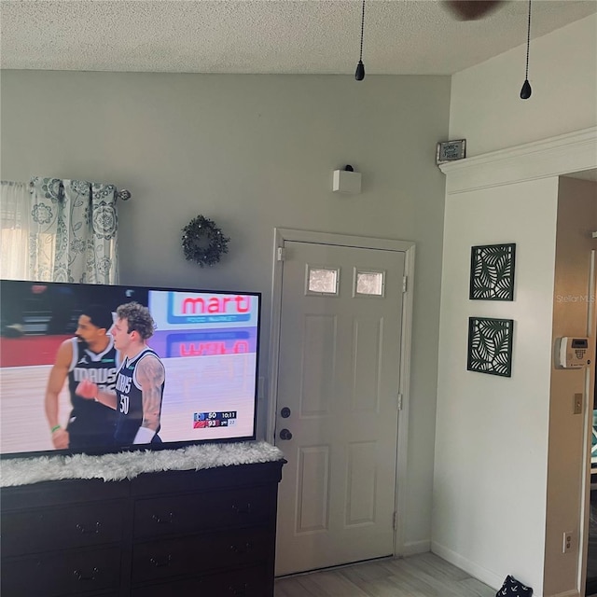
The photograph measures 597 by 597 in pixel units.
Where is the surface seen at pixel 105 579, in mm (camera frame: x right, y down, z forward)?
(-824, 1204, 2527)

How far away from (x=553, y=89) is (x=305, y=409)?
2.34 meters

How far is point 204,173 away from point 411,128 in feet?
4.91

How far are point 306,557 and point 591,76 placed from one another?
318cm

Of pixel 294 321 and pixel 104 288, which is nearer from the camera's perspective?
pixel 104 288

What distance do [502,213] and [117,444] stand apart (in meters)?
2.58

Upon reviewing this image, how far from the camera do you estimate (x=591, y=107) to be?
312 centimetres

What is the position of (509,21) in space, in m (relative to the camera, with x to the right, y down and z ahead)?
(1.12, -1.47, 3.14)

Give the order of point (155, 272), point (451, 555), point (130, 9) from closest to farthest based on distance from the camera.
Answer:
point (130, 9) < point (155, 272) < point (451, 555)

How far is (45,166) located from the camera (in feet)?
9.43

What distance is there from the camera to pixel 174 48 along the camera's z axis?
9.32ft

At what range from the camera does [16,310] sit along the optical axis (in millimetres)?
2551

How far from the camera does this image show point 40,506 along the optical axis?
2.41 m

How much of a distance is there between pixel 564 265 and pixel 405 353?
3.69ft

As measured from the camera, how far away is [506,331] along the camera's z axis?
3.54 metres

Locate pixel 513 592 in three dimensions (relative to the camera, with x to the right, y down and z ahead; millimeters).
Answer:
(1212, 1659, 3328)

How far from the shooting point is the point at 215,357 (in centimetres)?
298

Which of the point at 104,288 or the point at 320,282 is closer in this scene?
the point at 104,288

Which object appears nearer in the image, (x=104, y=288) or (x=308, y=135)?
(x=104, y=288)

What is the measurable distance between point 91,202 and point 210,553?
1.76 m

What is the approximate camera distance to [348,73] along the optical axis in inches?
142

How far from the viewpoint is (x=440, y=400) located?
4.03 m

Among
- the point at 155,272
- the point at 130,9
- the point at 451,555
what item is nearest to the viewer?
the point at 130,9
